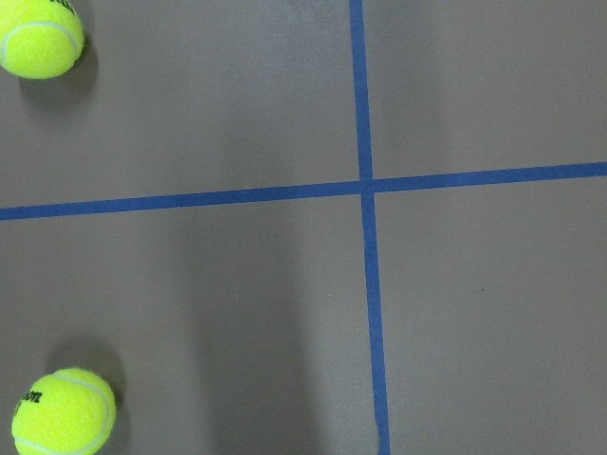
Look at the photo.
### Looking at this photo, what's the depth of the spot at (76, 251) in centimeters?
35.8

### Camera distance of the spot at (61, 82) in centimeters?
35.5

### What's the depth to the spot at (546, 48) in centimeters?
32.4

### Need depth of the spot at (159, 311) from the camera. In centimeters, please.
35.4

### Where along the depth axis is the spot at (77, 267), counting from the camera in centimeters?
35.8

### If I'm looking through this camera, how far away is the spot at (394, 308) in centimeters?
34.0

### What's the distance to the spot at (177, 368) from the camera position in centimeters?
35.5

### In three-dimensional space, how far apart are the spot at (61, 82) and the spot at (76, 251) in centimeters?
13.8

